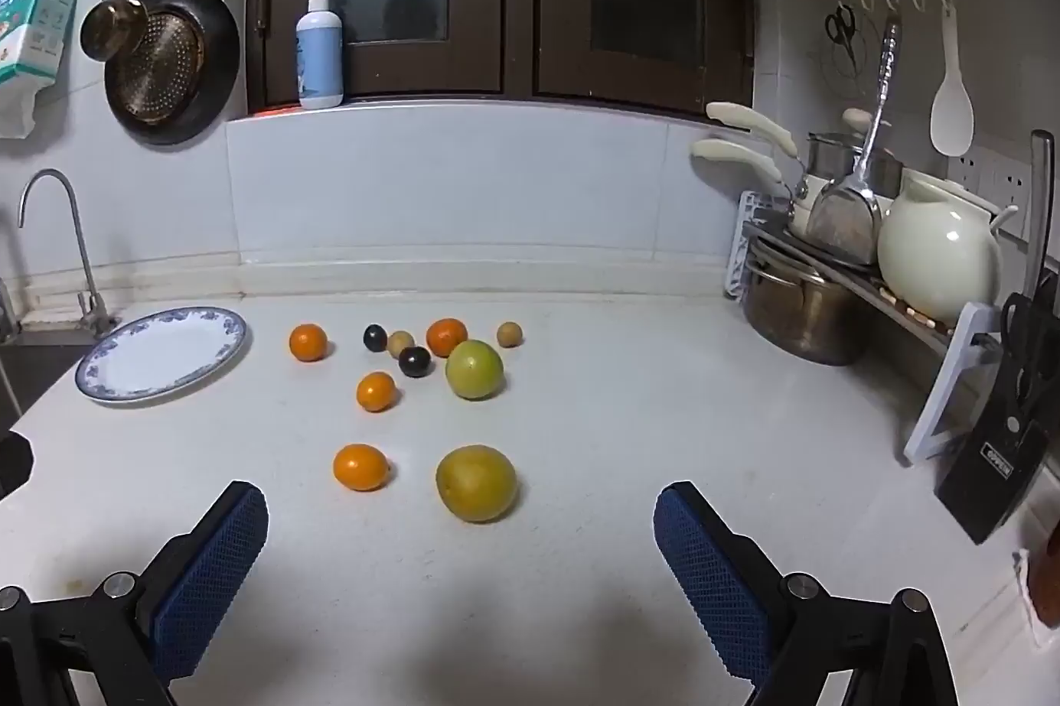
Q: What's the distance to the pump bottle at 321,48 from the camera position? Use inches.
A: 19.5
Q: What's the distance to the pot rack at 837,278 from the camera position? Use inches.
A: 15.6
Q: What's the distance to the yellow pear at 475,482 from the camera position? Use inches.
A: 10.8
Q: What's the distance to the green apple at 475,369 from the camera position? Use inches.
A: 15.6
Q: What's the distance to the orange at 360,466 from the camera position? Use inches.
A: 12.0
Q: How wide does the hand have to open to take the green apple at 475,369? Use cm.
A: 5.0
